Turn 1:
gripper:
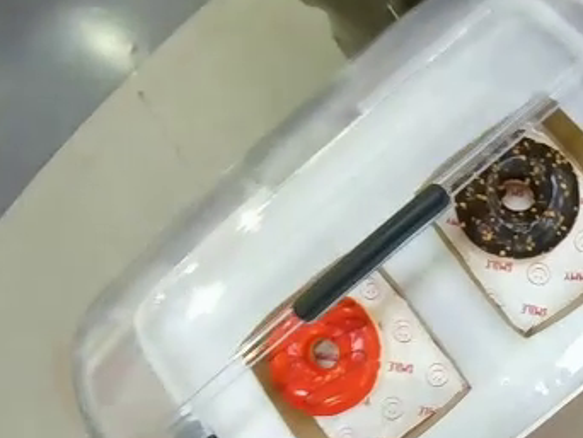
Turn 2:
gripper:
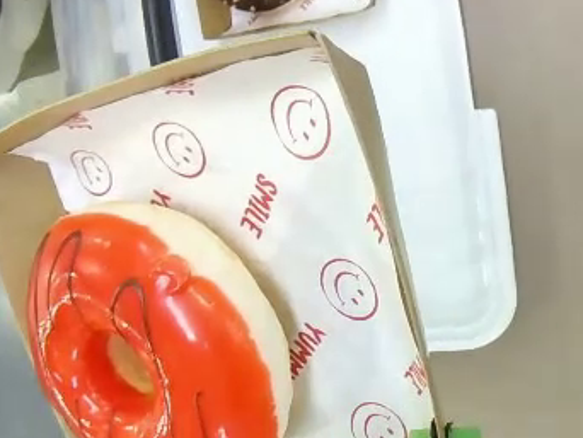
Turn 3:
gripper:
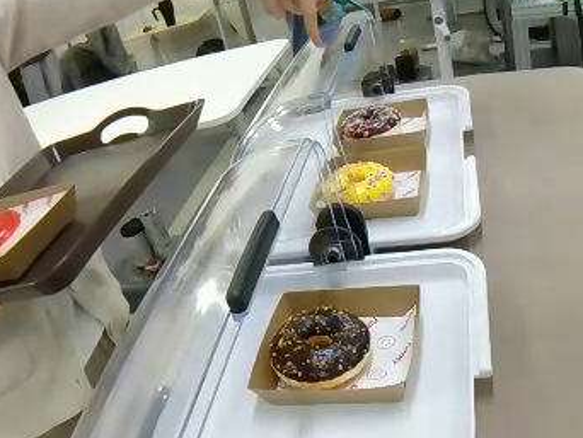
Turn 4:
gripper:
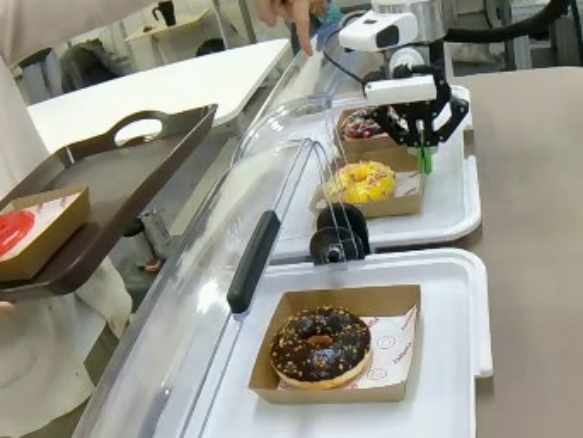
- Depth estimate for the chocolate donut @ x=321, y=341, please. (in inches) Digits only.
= 21.7
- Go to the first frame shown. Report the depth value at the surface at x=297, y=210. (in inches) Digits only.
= 12.8
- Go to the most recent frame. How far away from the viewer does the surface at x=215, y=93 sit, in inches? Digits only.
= 57.6
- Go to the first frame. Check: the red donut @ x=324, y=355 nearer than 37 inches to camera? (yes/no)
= yes
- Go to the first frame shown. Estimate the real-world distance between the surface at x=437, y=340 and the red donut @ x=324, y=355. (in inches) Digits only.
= 3.4
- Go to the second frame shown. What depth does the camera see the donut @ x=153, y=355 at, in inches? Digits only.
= 6.0
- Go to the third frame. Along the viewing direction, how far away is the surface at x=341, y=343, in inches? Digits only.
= 21.4
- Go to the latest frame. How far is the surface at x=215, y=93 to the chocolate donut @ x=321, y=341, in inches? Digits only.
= 40.3
